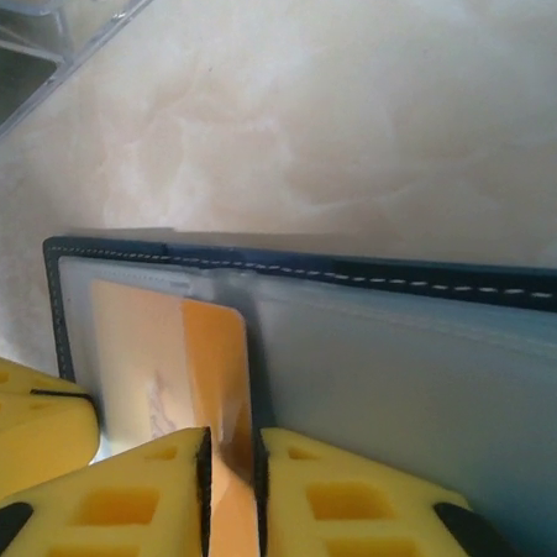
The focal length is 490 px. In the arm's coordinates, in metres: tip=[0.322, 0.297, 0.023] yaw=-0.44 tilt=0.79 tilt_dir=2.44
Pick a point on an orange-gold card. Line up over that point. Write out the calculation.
Orange-gold card: at (213, 374)
Spot straight below the gripper: (240, 448)
Gap right in the picture ~ -0.008 m
Gap up in the picture ~ 0.013 m
Picture right, in the arm's axes = (cos(yaw), sin(yaw)) = (cos(-0.44), sin(-0.44)) = (0.905, -0.426)
Picture up, in the arm's axes = (-sin(yaw), cos(yaw)) = (0.426, 0.905)
Move = gap right * picture right + gap up * picture up = -0.008 * (0.905, -0.426) + 0.013 * (0.426, 0.905) = (-0.002, 0.015) m
New position = tip + move = (0.322, 0.297) + (-0.002, 0.015) = (0.320, 0.312) m
Distance to move = sqrt((-0.002)**2 + 0.015**2) = 0.015 m
Already lined up (within 0.02 m)? 0.015 < 0.02, so yes
